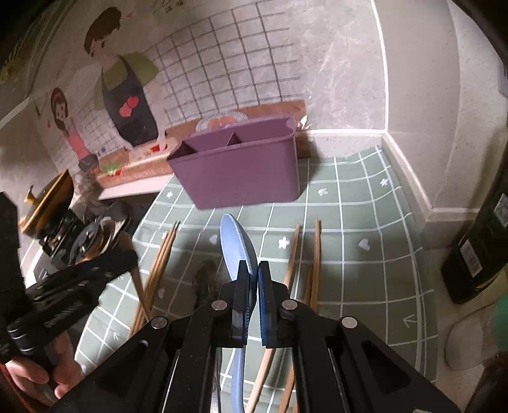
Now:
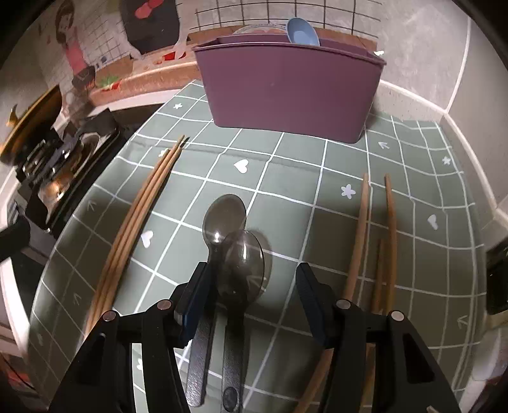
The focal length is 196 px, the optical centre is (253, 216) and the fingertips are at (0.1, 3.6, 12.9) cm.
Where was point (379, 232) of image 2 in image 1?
[308, 267]
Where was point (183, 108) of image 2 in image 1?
[173, 196]
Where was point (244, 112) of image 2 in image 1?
[212, 198]
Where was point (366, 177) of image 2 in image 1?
[298, 227]
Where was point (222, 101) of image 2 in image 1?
[196, 193]
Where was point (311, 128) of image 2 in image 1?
[259, 198]
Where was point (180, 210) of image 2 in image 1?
[179, 274]
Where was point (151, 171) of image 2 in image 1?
[158, 249]
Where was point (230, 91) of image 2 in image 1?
[199, 187]
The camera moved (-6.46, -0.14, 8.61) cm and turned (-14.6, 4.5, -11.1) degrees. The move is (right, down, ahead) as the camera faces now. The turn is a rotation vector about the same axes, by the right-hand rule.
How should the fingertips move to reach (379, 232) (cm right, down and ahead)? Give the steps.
Same point in image 1: (308, 267)
Lens distortion: too large to triangulate
Depth by eye ≈ 13.5 cm
Right of the camera ≈ 10.3 cm
Down from the camera ≈ 1.4 cm
From the fingertips = (right, down, depth) − fingertips = (10.3, 1.4, 13.5) − (0.1, 3.6, 12.9) = (10.2, -2.2, 0.6) cm
Between the fingers? no
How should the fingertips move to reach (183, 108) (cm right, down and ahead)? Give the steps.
Same point in image 1: (173, 196)
Lens distortion: too large to triangulate
Depth by eye ≈ 25.3 cm
Right of the camera ≈ -10.7 cm
Down from the camera ≈ -16.5 cm
From the fingertips = (right, down, depth) − fingertips = (-10.7, -16.5, 25.3) − (0.1, 3.6, 12.9) = (-10.8, -20.1, 12.4) cm
Between the fingers? no
